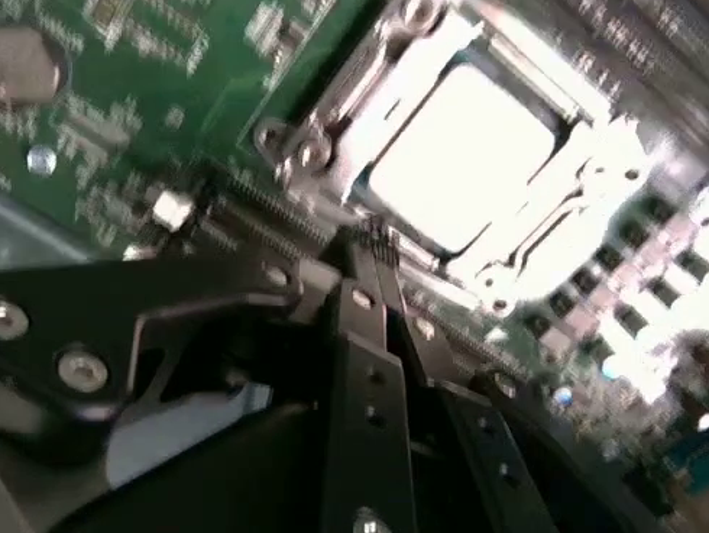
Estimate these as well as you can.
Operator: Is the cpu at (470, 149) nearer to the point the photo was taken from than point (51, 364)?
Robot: No
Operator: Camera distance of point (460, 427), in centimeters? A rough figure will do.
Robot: 9 centimeters
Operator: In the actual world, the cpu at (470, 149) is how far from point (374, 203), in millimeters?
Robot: 32 millimeters
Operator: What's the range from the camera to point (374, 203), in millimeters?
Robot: 176 millimeters
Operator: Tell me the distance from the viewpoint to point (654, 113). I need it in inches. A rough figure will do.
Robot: 7 inches
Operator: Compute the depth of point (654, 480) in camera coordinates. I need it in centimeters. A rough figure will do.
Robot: 23 centimeters
